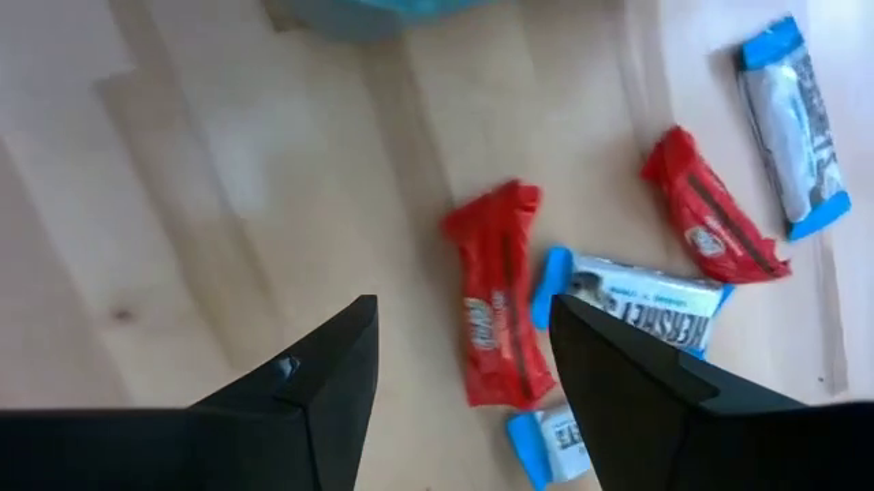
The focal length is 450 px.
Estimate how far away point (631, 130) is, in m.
0.18
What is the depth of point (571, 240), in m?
0.18
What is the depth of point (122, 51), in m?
0.14
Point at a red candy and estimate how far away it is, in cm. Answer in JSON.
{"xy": [508, 377], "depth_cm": 16.1}
